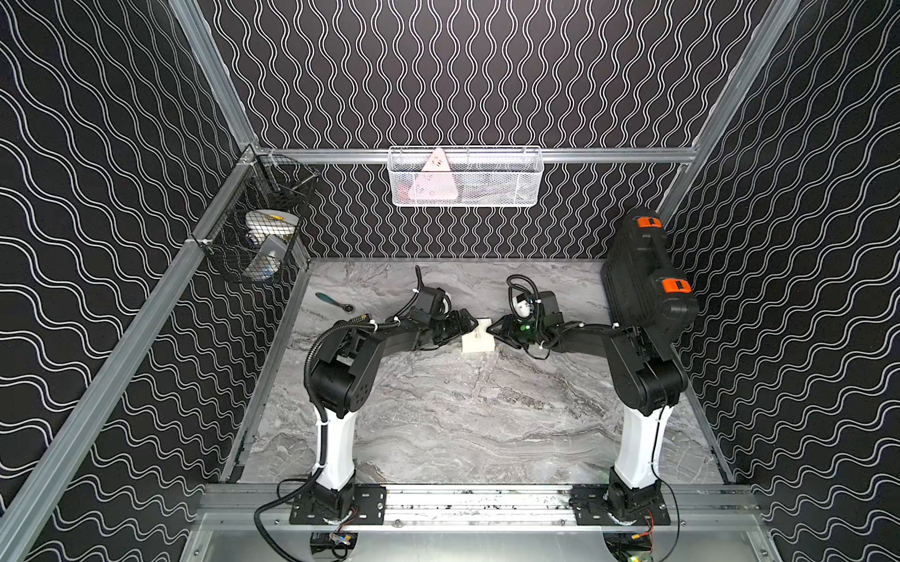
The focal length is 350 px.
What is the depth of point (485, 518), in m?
0.750
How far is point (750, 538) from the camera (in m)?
0.728
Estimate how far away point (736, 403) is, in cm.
81.6
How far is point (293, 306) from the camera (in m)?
1.138
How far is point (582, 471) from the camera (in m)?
0.813
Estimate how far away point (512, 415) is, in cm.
89.0
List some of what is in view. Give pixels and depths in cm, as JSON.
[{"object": "cream drawer jewelry box", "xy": [480, 340], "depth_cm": 99.4}, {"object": "black tool case orange latches", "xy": [648, 296], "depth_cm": 83.9}, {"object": "aluminium base rail", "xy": [225, 507], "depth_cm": 77.2}, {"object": "pink triangle card", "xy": [437, 182], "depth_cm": 87.8}]
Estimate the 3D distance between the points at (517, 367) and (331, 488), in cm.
54.4
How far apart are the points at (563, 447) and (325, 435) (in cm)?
56.4
